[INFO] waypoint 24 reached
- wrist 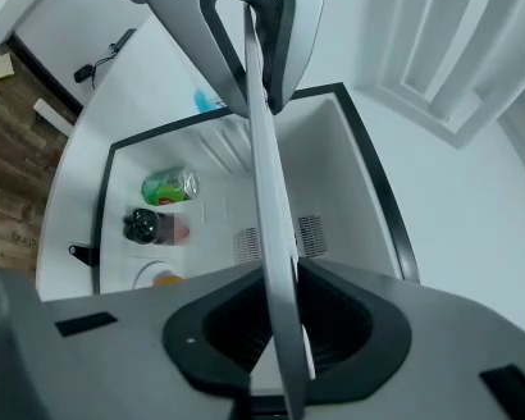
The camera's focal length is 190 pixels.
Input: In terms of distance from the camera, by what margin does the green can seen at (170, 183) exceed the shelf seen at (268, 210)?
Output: 24.9cm
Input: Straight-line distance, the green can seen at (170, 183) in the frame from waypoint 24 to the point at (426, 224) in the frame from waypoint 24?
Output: 79.0cm
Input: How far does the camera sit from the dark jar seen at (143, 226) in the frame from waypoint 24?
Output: 31.8cm
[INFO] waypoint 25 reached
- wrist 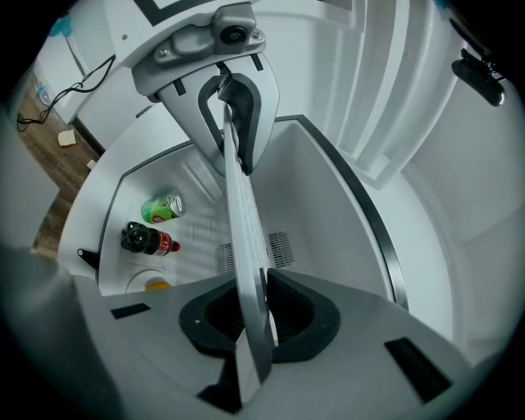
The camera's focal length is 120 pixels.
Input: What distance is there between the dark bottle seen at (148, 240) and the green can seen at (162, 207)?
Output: 7.9cm
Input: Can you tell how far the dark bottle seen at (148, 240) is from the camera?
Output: 21.2cm
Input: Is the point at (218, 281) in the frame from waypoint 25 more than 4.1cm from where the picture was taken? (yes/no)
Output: yes
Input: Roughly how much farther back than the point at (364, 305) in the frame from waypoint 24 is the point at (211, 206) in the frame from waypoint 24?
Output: 35.9cm
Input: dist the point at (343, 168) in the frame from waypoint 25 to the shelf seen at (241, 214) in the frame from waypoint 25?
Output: 14.3cm
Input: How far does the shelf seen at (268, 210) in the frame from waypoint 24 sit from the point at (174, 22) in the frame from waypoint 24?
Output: 10.7cm
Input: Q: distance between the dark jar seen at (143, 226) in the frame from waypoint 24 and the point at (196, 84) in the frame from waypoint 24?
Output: 71.9cm
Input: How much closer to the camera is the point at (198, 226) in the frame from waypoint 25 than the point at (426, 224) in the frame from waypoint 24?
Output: 21.3cm
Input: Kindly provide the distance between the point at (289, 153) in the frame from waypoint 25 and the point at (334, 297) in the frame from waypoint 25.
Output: 26.7cm
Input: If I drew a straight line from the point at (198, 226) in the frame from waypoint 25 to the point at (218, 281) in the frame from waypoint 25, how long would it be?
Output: 32.2cm
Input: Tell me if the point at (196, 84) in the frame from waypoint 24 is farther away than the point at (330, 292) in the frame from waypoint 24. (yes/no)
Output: yes
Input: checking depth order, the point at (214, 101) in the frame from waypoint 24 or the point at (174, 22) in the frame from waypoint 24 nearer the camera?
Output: the point at (174, 22) in the frame from waypoint 24
